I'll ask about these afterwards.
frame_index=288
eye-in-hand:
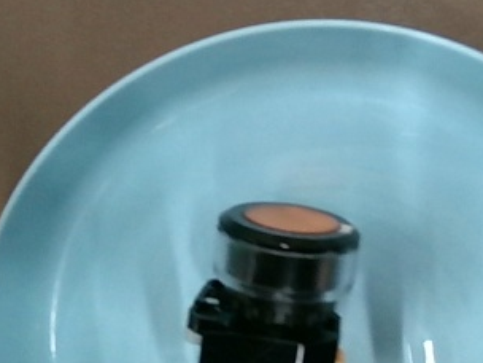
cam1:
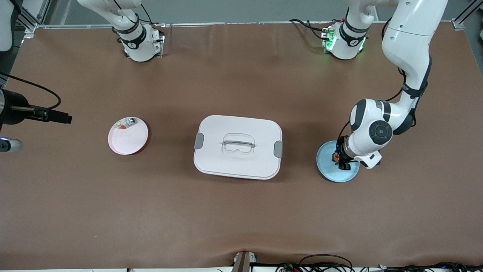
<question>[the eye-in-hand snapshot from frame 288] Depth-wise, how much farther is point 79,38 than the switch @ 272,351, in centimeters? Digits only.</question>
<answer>3.0</answer>
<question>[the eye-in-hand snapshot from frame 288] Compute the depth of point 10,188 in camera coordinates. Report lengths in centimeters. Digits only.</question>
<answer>18.5</answer>
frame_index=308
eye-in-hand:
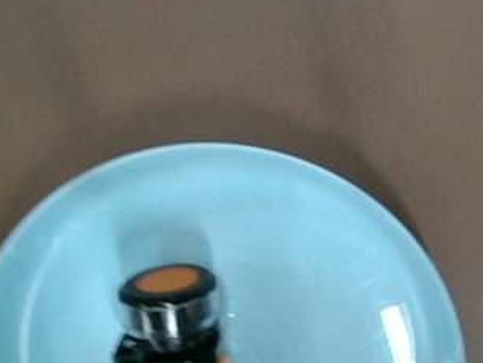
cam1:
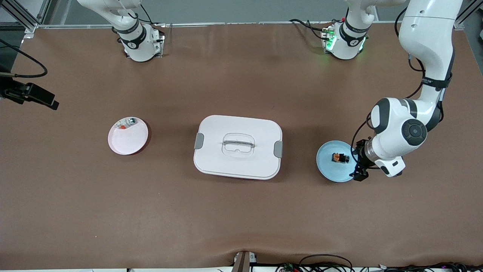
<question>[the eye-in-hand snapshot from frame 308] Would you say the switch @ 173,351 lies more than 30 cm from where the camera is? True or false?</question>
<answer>False.</answer>
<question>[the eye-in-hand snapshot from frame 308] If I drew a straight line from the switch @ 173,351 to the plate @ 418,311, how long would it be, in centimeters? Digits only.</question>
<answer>9.3</answer>
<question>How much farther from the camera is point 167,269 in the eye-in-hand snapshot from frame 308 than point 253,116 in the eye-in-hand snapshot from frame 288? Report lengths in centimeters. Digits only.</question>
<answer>7.3</answer>
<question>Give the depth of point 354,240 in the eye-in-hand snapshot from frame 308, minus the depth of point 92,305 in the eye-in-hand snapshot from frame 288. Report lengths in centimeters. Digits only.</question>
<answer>5.0</answer>
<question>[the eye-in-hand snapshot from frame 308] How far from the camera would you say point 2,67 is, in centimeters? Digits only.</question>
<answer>23.8</answer>
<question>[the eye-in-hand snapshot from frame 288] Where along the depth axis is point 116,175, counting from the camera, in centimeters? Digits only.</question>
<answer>17.0</answer>
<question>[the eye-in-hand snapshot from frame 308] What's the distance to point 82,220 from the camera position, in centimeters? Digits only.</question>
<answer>23.7</answer>
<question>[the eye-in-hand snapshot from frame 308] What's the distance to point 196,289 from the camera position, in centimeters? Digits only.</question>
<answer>22.0</answer>
